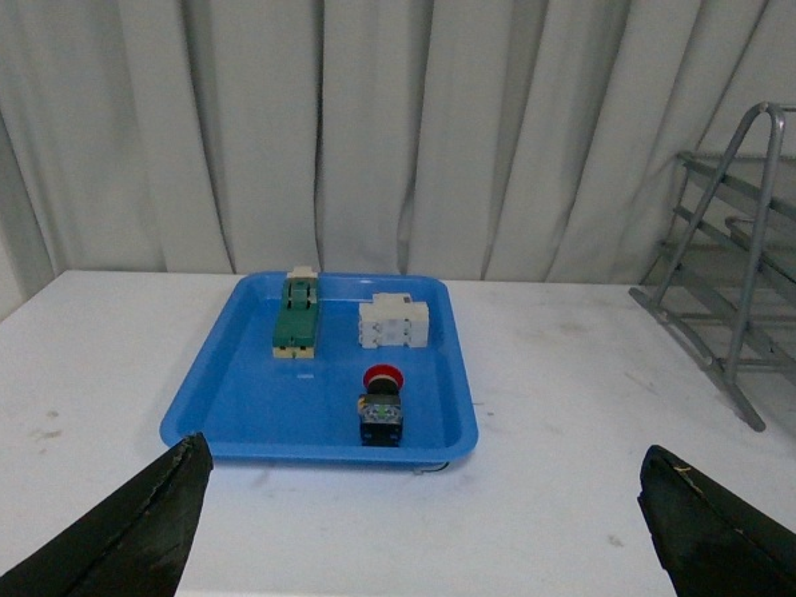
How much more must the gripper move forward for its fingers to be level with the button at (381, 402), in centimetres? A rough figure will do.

About 29 cm.

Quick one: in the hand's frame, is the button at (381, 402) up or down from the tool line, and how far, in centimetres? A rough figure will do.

Down 22 cm.

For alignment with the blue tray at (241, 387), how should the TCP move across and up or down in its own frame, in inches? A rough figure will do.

Left 5 in and down 10 in.

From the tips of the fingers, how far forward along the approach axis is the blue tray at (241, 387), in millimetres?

About 349 mm.

